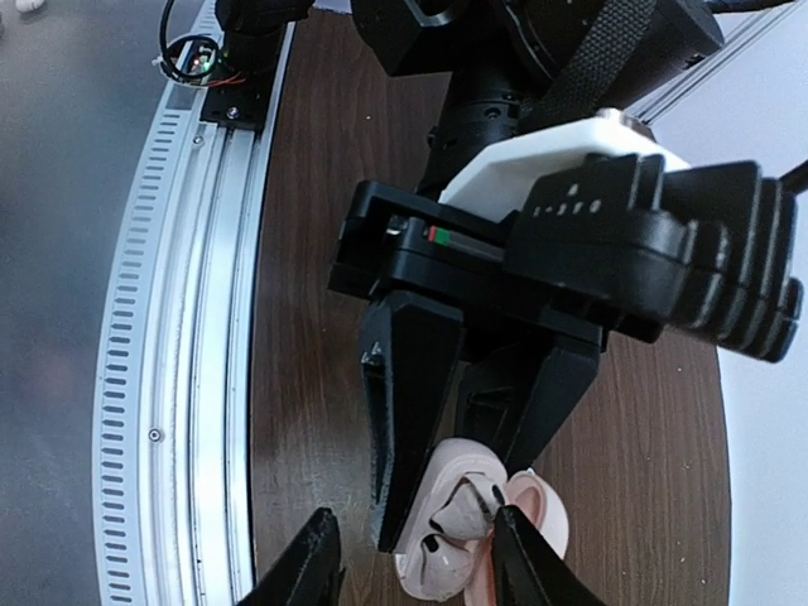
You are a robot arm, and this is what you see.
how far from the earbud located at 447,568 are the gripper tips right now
approx. 1.8 centimetres
